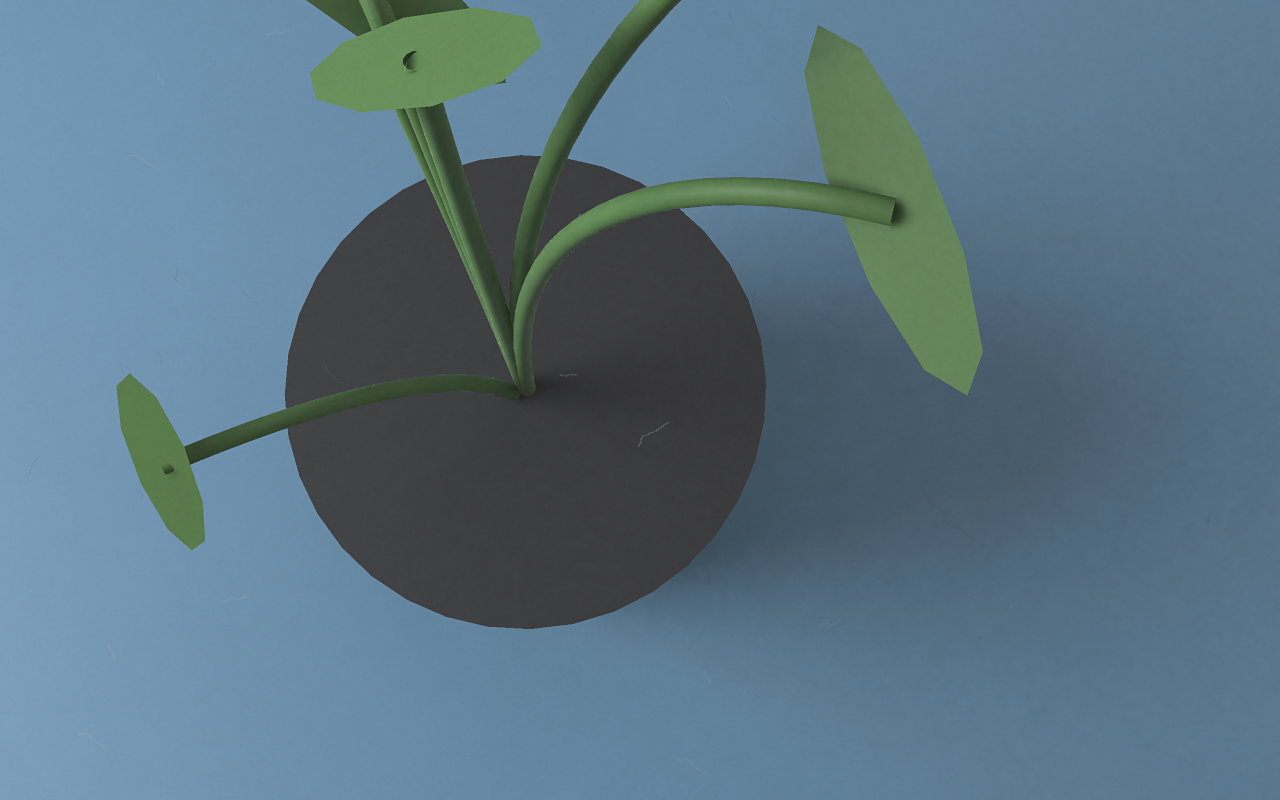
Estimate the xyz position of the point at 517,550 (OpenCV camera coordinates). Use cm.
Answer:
(-2.9, 3.6, 49.4)

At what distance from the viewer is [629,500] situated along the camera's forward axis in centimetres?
49.6

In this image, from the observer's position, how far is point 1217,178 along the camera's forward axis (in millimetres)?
617

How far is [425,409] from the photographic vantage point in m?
0.500

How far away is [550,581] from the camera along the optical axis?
19.40 inches

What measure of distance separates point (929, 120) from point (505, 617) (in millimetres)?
221

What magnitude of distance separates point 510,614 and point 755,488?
13.0 cm

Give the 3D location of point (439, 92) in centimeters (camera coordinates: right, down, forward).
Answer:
(-2.6, -4.0, 27.0)

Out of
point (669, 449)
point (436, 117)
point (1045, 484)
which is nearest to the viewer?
point (436, 117)

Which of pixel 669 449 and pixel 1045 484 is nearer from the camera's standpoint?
pixel 669 449

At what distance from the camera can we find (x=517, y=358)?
454mm

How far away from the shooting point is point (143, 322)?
0.612 metres

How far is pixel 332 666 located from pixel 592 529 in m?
0.133

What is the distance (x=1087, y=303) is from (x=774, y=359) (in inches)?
3.69

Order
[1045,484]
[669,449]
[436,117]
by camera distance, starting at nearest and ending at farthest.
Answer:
[436,117]
[669,449]
[1045,484]

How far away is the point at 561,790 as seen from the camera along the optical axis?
58.7 cm

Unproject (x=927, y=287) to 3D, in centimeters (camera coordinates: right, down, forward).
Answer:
(3.9, -1.5, 28.0)

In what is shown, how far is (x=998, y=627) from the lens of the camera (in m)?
0.594

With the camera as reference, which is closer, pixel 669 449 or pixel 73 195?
pixel 669 449

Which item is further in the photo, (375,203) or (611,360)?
(375,203)

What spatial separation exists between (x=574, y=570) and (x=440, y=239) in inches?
3.45

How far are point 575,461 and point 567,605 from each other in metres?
0.035

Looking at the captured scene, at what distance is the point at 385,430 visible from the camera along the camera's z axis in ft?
1.639
